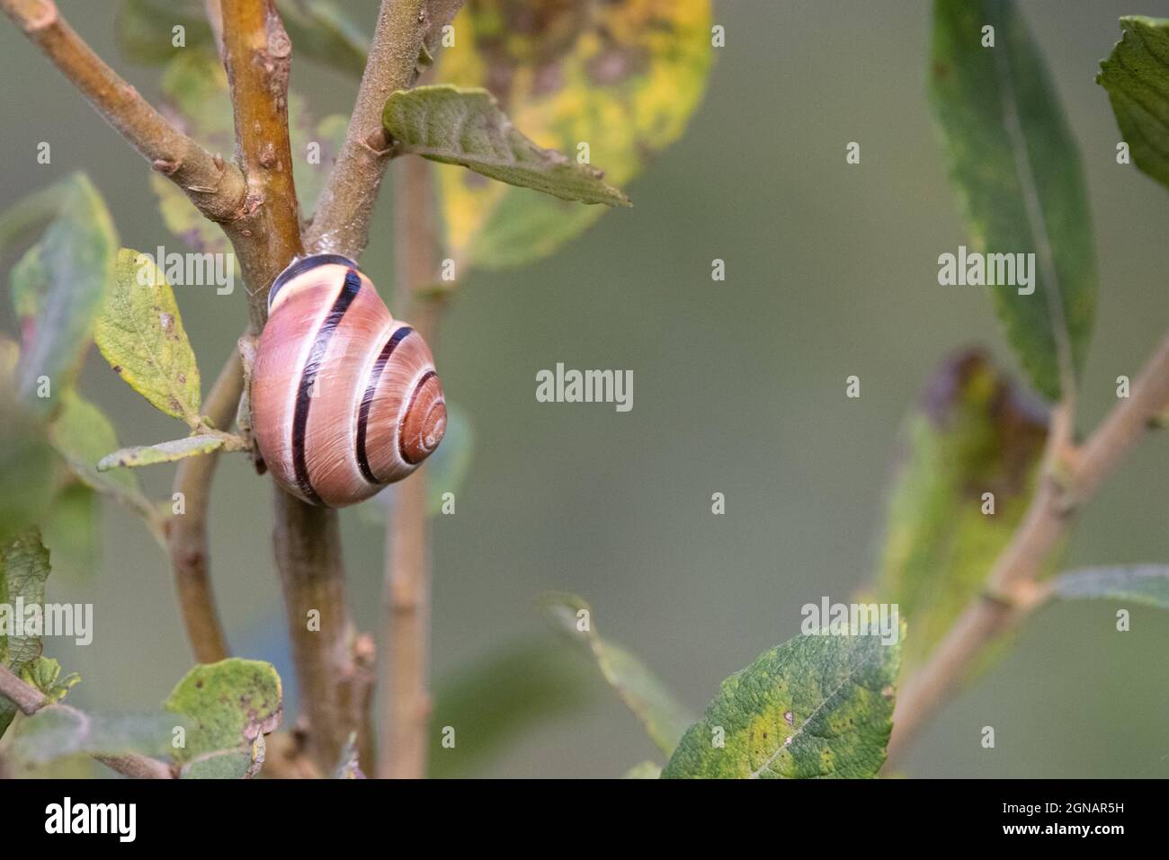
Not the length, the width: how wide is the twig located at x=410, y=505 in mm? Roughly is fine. 3 mm
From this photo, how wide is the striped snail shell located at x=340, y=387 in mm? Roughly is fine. 19 mm
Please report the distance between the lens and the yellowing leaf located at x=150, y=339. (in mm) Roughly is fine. 128 mm
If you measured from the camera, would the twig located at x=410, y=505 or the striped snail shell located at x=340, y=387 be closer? The striped snail shell
